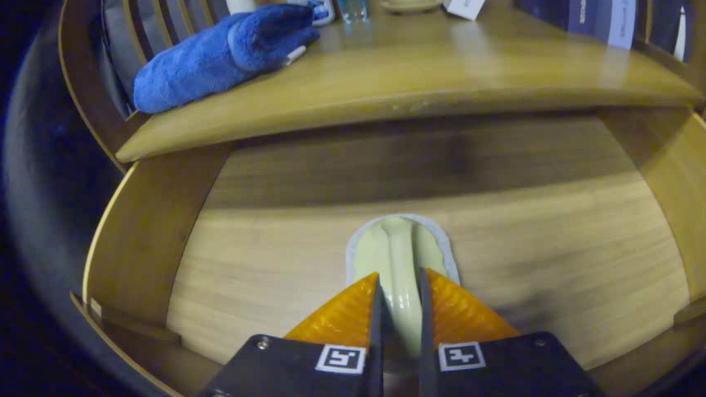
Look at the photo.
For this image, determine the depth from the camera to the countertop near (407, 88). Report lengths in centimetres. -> 11.9
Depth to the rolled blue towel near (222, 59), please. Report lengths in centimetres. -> 15.6
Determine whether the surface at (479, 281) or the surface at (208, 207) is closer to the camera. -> surface at (479, 281)
